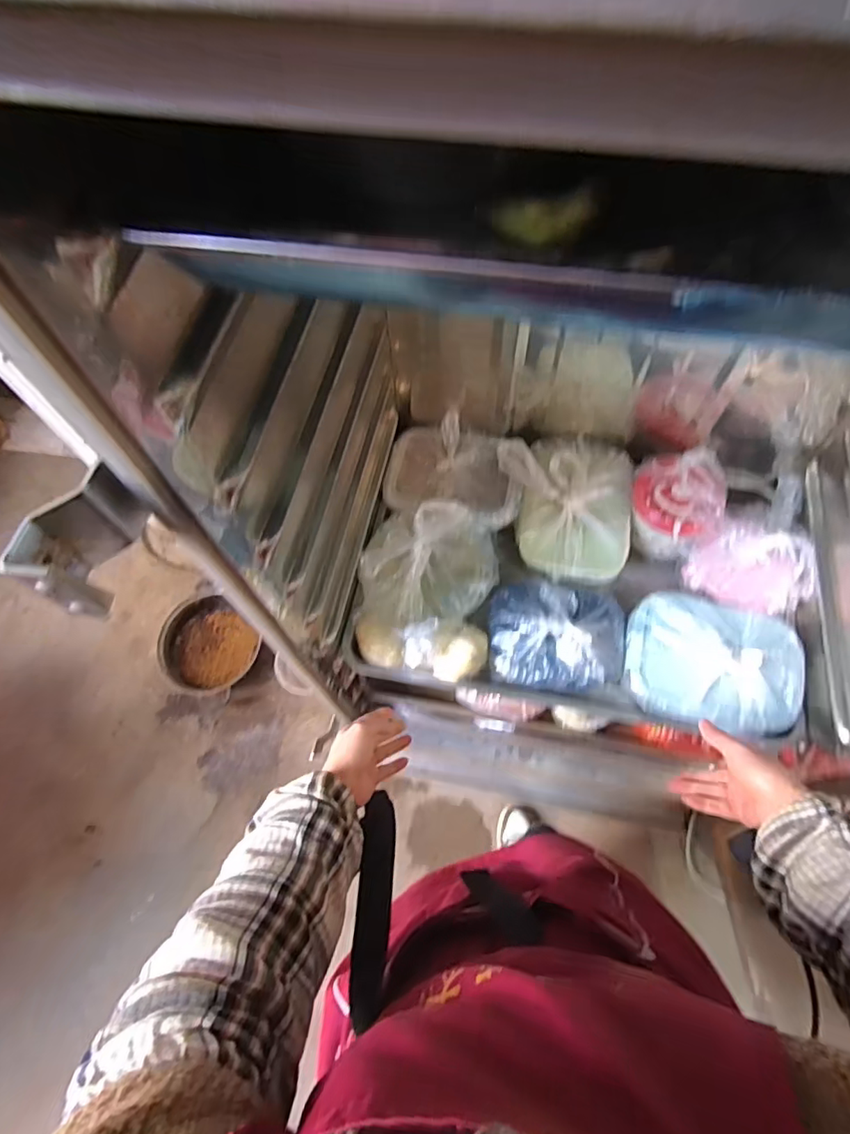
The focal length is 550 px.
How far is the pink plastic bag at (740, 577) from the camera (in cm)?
70.5
